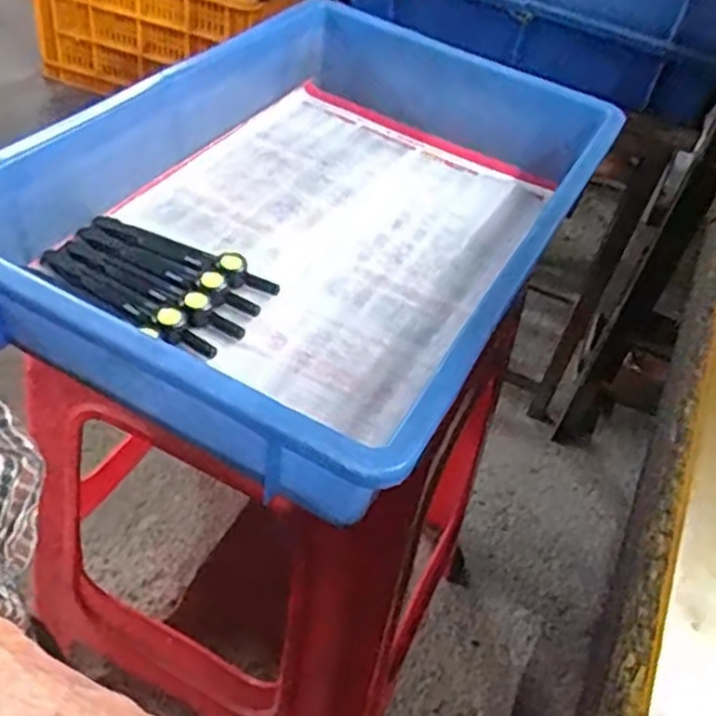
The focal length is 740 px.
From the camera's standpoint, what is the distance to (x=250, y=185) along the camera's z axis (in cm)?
56.4

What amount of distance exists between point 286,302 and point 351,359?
0.060m

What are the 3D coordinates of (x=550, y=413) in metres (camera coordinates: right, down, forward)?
(0.286, 0.082, 1.100)

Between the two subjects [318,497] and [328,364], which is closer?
[318,497]

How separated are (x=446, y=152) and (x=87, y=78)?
1.297 metres

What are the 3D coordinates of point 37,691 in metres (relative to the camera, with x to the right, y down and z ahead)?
(-0.073, 0.076, 0.169)

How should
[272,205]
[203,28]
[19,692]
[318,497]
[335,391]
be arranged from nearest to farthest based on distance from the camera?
[19,692] < [318,497] < [335,391] < [272,205] < [203,28]

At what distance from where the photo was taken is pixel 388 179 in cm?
59.3

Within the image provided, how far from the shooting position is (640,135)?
2.617ft

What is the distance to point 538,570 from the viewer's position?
3.033 feet

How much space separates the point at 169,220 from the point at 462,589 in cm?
58.5

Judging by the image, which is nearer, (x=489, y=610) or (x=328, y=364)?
(x=328, y=364)

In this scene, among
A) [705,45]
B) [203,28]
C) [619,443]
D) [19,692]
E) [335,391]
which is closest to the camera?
[19,692]

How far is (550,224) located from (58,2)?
1.554 meters

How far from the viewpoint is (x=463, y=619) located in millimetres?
859

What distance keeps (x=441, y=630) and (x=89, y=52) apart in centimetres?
143.4

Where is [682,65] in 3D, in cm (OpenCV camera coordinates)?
(32.5, -29.2, 73.9)

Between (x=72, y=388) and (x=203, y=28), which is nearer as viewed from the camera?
(x=72, y=388)

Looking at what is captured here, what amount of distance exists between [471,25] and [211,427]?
1.976 ft

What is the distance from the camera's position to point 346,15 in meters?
0.670

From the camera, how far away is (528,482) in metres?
1.009

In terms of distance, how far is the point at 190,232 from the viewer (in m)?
0.502

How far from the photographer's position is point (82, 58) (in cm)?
163.4
